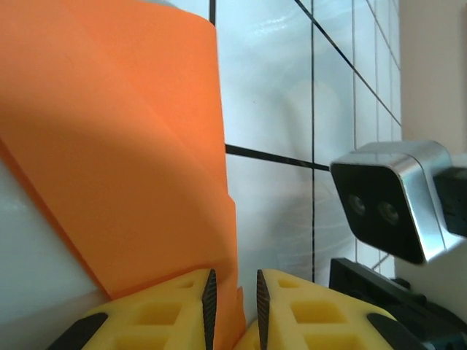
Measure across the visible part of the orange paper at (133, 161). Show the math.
Real span ≈ 4.5 cm
Opposite edges: (51, 222), (181, 127)
Apparent span = √((181 − 51)² + (222 − 127)²) = 161 px
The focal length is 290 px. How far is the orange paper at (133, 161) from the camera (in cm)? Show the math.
Depth = focal length × real span ÷ apparent span = 290 × 4.5 ÷ 161 = 8.1 cm
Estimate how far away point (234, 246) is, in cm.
11.2
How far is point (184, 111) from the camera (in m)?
0.095
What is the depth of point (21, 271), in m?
0.063
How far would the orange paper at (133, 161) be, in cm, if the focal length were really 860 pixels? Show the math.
Depth = focal length × real span ÷ apparent span = 860 × 4.5 ÷ 161 = 24.0 cm
